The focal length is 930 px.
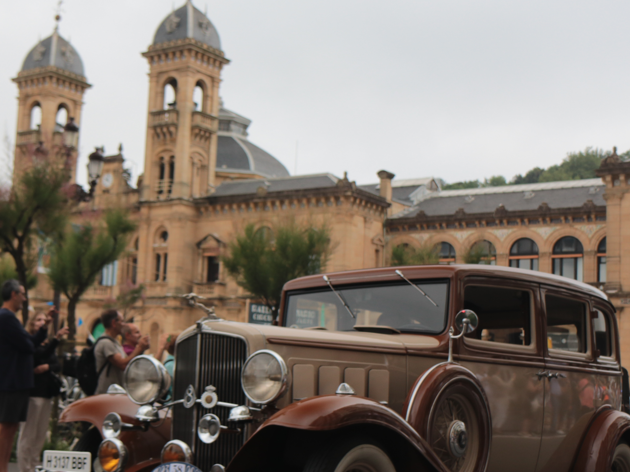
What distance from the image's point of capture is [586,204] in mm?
52123

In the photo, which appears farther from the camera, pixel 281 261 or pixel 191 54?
pixel 191 54

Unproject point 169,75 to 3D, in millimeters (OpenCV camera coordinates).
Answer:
(-9258, -10225, 58841)

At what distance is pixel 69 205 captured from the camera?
1937 centimetres

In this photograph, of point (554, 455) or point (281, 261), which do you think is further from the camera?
point (281, 261)

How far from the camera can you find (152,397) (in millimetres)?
5887

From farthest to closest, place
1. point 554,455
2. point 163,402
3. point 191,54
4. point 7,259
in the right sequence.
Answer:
point 191,54, point 7,259, point 554,455, point 163,402

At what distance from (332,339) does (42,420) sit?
17.9 ft

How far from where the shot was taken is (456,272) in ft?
22.0

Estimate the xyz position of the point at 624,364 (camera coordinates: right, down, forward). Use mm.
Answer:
(15546, 6507, 49241)

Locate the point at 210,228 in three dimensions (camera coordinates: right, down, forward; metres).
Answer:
(-6.44, -0.49, 57.30)

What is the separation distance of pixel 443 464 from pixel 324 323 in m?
1.72

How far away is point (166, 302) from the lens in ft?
183

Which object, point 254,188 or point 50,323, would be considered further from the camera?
point 254,188

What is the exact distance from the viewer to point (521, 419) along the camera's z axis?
6839 mm

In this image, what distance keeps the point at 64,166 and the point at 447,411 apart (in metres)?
14.3

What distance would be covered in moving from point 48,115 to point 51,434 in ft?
177

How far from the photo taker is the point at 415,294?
6.77m

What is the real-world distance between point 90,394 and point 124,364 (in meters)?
1.93

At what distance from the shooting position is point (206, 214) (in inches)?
2271

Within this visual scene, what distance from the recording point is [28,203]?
1730 cm

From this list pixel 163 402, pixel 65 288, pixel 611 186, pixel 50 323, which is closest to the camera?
pixel 163 402

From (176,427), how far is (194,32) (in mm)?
55310
